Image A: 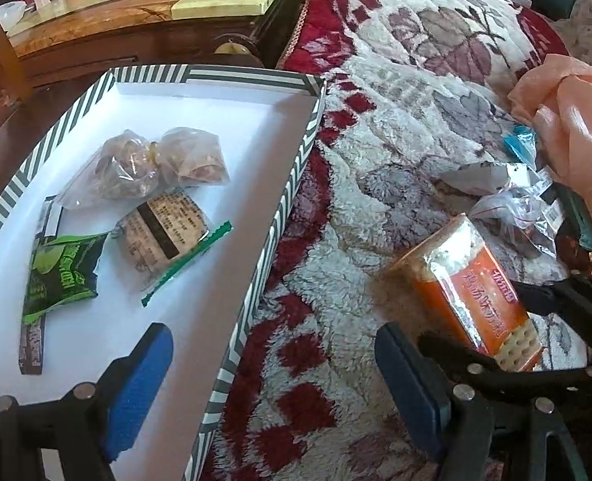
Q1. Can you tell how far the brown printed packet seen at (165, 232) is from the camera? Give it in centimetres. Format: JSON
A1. {"value_cm": 16.6}

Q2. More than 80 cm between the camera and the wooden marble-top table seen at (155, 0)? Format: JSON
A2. {"value": false}

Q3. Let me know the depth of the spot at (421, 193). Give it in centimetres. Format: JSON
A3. {"value_cm": 23.2}

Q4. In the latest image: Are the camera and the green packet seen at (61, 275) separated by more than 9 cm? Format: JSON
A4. {"value": true}

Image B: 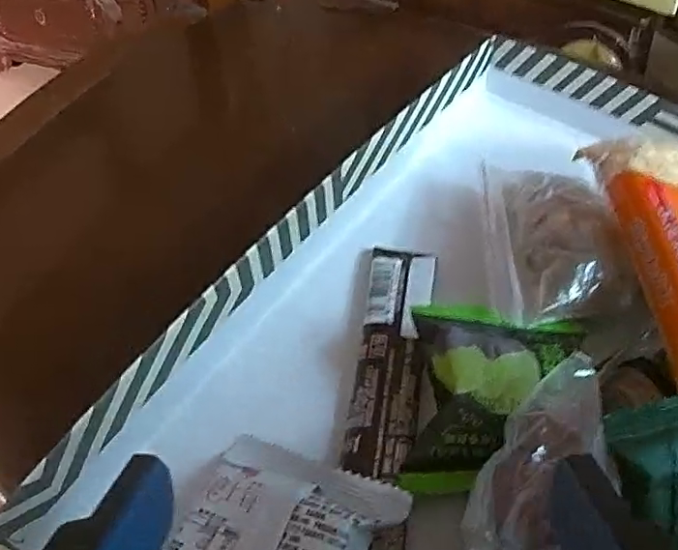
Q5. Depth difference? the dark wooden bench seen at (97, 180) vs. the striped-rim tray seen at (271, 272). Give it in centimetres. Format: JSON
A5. {"value_cm": 7.3}

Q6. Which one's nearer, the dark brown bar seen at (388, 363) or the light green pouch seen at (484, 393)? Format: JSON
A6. {"value": "light green pouch"}

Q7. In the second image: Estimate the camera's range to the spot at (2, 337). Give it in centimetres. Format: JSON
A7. {"value_cm": 23.1}

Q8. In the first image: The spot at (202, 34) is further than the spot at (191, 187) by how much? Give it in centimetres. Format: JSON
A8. {"value_cm": 25.9}

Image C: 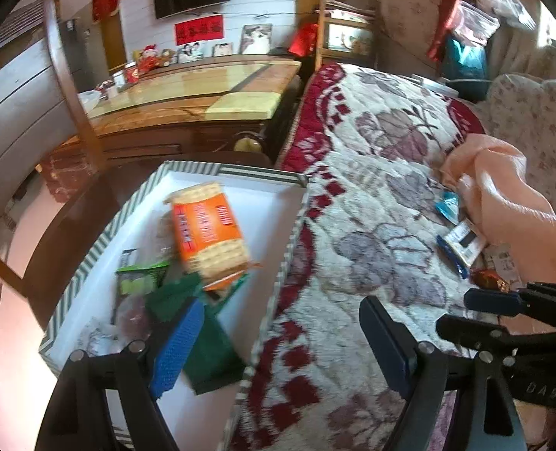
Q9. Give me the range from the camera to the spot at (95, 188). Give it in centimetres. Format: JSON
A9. {"value_cm": 36.0}

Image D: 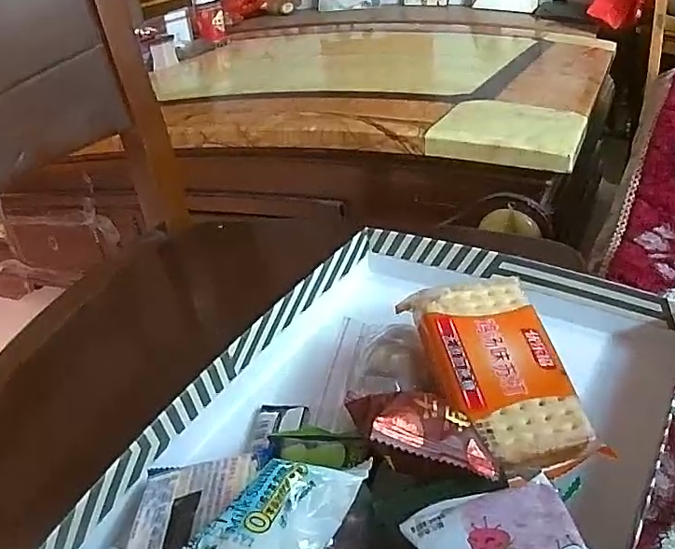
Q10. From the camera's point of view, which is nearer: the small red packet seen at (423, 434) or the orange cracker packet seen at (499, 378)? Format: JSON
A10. {"value": "small red packet"}

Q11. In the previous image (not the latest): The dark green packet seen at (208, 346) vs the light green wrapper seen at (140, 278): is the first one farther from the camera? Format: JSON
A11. {"value": false}

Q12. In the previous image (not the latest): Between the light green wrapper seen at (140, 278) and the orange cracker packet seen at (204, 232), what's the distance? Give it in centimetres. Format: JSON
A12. {"value_cm": 7.9}

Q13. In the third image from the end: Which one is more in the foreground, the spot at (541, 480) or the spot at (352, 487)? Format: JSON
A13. {"value": "spot at (541, 480)"}

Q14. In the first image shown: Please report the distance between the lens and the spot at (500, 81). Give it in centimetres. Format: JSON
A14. {"value_cm": 36.7}

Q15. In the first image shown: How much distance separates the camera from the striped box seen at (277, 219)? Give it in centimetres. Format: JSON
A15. {"value_cm": 15.9}

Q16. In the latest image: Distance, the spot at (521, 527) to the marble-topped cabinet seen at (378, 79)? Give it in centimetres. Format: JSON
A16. {"value_cm": 79.8}

